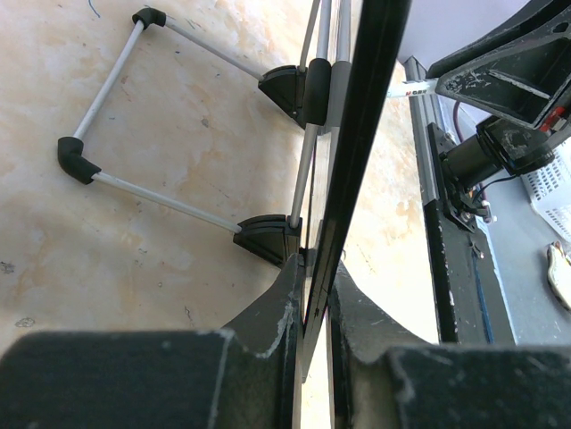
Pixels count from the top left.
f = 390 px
In this picture, how far from the camera is point (x=362, y=337)?
a) 3.7cm
b) 7.6cm
c) 1.8cm
b)
Please tell me the depth of point (x=316, y=307) as seen from the camera.
a) 10.6cm
b) 44.2cm
c) 21.6cm
d) 5.2cm
a)
Point (x=7, y=193) and point (x=405, y=282): which one is nearer to the camera?
a) point (x=405, y=282)
b) point (x=7, y=193)
b)
If I'm looking through this camera, how far away is point (x=361, y=298)?
a) 10.2cm
b) 2.9cm
c) 19.0cm
d) 5.5cm
a)
Looking at this photo, what's the depth of point (x=301, y=282)?
a) 8.2cm
b) 12.1cm
b)
How far back from the lens is point (x=434, y=29)?
a) 68.7cm
b) 17.9cm
c) 9.1cm
d) 35.1cm
a)
